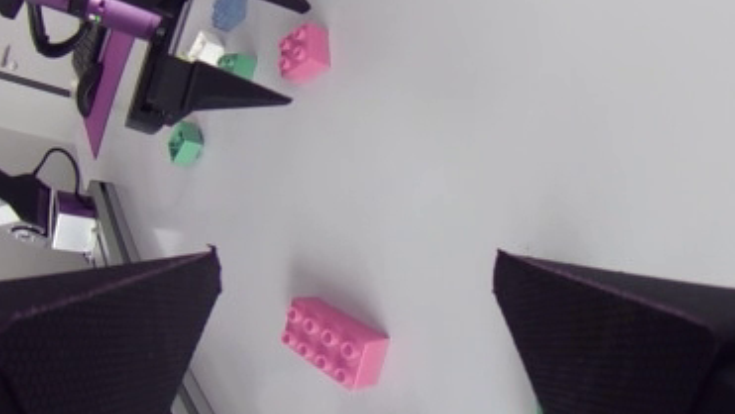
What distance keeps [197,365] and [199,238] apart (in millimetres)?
118

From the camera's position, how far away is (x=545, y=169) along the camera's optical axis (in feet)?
0.618

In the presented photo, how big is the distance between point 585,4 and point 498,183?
3.74 inches

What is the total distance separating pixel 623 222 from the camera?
16.3 centimetres

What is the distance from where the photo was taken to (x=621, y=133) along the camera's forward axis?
6.53 inches

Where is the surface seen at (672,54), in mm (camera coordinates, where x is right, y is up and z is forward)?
(129, 59, 150)

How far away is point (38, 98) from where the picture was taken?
88.71 inches

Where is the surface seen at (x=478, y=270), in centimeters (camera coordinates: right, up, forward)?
(5.2, -3.0, 20.7)

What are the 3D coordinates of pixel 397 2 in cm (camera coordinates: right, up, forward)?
(1.9, 12.5, 25.9)

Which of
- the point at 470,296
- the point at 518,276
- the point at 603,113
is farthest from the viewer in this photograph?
the point at 470,296

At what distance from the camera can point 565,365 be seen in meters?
0.082

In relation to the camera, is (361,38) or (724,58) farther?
(361,38)

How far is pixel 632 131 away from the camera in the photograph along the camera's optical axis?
0.162 metres

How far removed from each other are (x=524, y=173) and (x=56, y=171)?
2977mm

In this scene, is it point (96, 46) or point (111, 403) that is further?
point (96, 46)

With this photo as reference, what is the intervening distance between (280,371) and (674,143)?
26.9 cm

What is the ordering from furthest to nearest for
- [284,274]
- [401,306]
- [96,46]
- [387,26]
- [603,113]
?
[96,46] > [284,274] > [387,26] > [401,306] > [603,113]

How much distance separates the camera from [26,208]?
0.446 metres

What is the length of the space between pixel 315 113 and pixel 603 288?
0.825 feet

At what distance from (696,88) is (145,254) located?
53.1 centimetres

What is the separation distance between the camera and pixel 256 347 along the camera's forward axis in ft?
1.036

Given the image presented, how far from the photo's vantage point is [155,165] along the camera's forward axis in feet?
1.602
